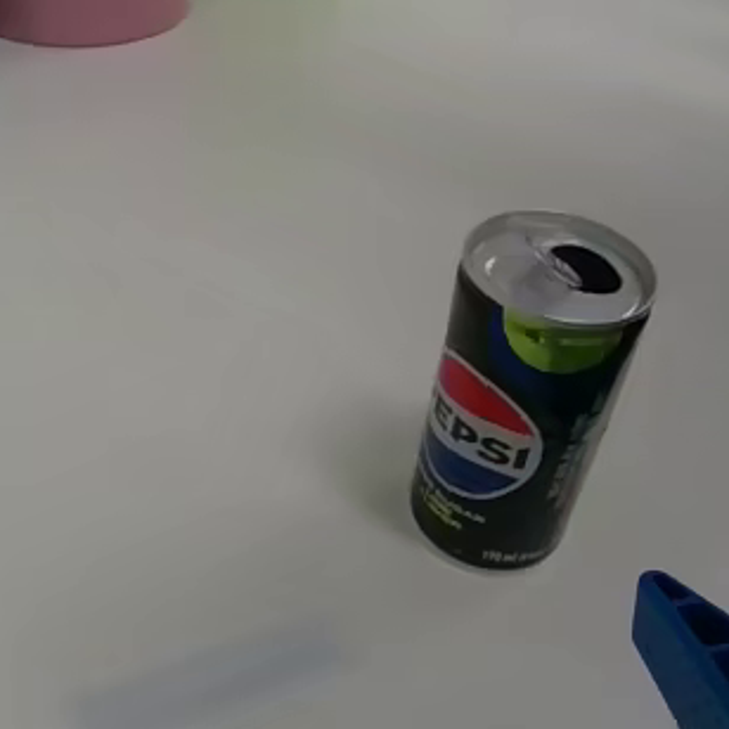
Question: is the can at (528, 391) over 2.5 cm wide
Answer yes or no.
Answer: Yes.

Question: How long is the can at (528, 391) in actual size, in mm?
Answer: 111

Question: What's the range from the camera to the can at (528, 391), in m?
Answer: 0.246

